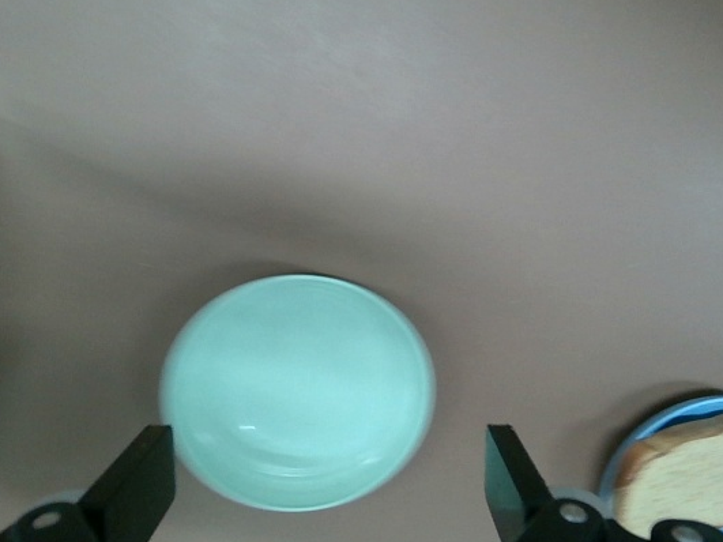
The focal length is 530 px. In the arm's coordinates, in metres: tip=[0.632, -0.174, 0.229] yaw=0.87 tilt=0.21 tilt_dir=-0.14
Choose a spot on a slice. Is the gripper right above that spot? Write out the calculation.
Slice: at (689, 471)
Going straight down, the gripper lands at: (313, 236)
Error right in the picture ≈ 0.296 m
Error up in the picture ≈ -0.202 m
Picture right, in the arm's axes = (cos(yaw), sin(yaw)) = (cos(0.87), sin(0.87)) = (0.645, 0.764)
Picture up, in the arm's axes = (-sin(yaw), cos(yaw)) = (-0.764, 0.645)
Move = error right · picture right + error up · picture up = 0.296 · (0.645, 0.764) + (-0.202) · (-0.764, 0.645) = (0.345, 0.096) m
Goal = tip + move = (0.632, -0.174) + (0.345, 0.096) = (0.977, -0.078) m
Length of the move = √(0.345² + 0.096²) = 0.358 m
Lined up (within 0.02 m)? 0.358 ≥ 0.02, so no
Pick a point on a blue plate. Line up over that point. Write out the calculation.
Blue plate: at (298, 376)
Going straight down, the gripper lands at: (313, 236)
Error right in the picture ≈ -0.016 m
Error up in the picture ≈ -0.111 m
Picture right, in the arm's axes = (cos(yaw), sin(yaw)) = (cos(0.87), sin(0.87)) = (0.645, 0.764)
Picture up, in the arm's axes = (-sin(yaw), cos(yaw)) = (-0.764, 0.645)
Move = error right · picture right + error up · picture up = -0.016 · (0.645, 0.764) + (-0.111) · (-0.764, 0.645) = (0.074, -0.084) m
Goal = tip + move = (0.632, -0.174) + (0.074, -0.084) = (0.706, -0.258) m
Length of the move = √(0.074² + (-0.084)²) = 0.112 m
Lined up before moving (within 0.02 m)? 0.112 ≥ 0.02, so no
